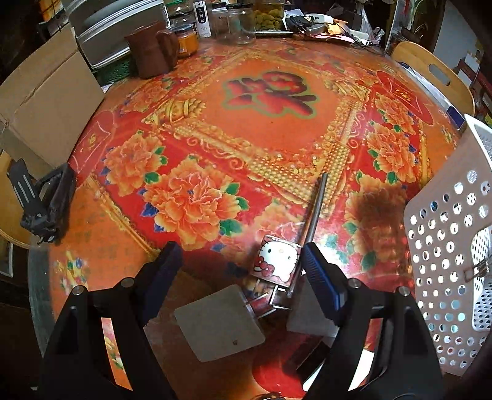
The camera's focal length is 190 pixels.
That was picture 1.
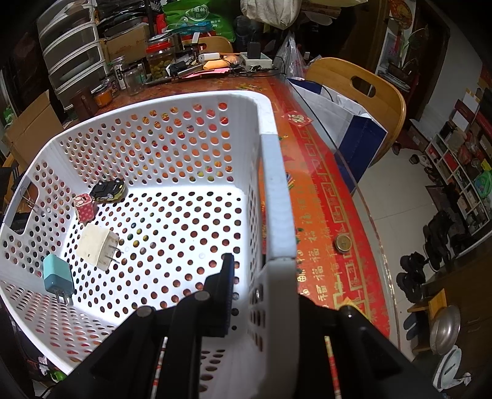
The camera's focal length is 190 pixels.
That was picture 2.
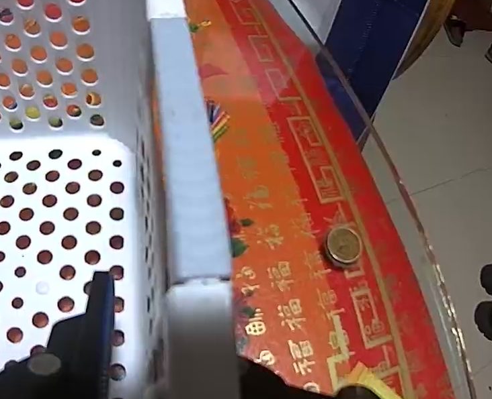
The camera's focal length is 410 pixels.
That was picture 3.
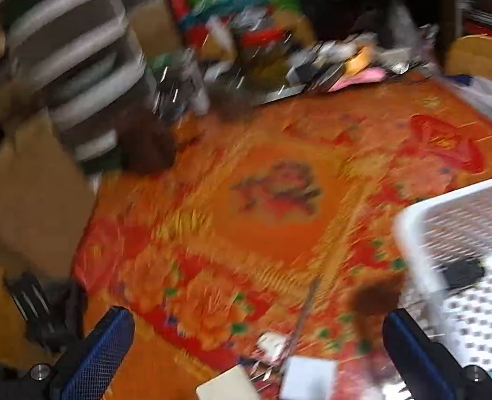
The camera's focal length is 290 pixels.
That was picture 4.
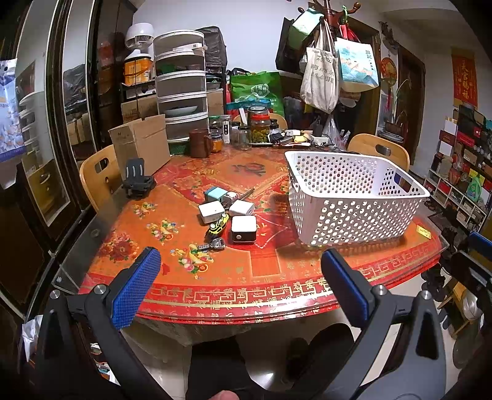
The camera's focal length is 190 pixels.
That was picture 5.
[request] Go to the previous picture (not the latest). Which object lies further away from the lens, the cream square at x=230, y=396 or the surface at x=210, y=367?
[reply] surface at x=210, y=367
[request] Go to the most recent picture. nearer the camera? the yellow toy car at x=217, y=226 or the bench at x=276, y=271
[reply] bench
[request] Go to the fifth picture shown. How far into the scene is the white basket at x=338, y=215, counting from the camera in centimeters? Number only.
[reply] 27.9
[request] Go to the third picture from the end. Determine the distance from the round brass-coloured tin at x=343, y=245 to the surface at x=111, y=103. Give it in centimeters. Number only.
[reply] 14.6
